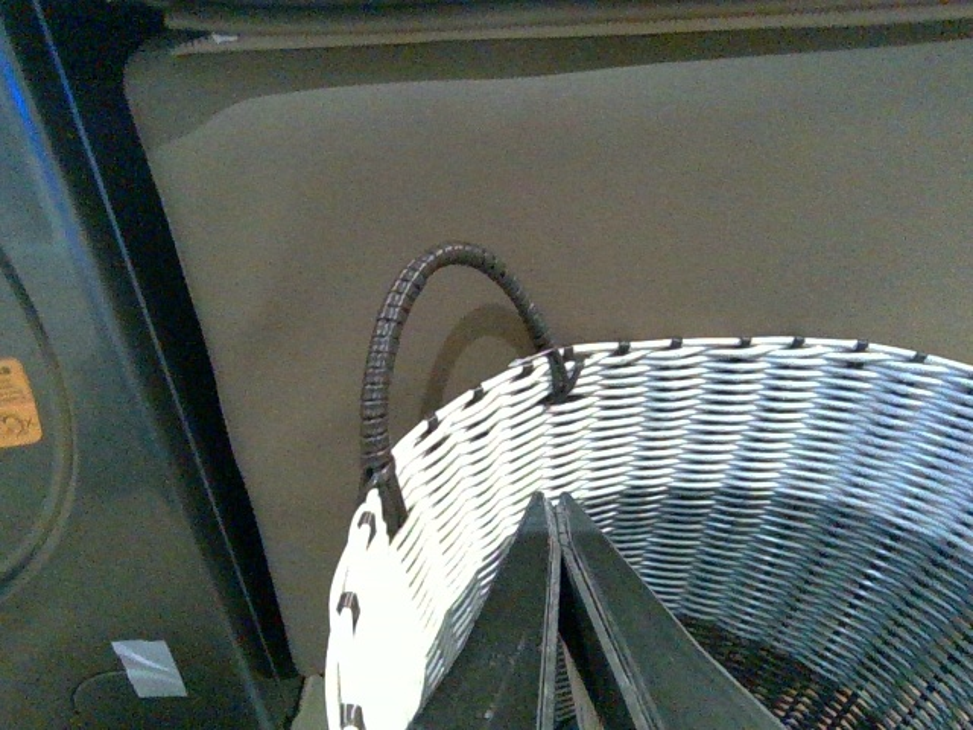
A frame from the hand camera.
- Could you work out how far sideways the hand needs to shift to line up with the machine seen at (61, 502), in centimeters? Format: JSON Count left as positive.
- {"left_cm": 29.5}
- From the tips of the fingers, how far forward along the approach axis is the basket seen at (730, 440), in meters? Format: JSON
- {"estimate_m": 0.248}
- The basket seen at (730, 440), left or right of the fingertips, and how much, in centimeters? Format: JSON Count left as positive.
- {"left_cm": -15.2}
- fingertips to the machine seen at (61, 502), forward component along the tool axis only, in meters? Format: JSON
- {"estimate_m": 0.228}
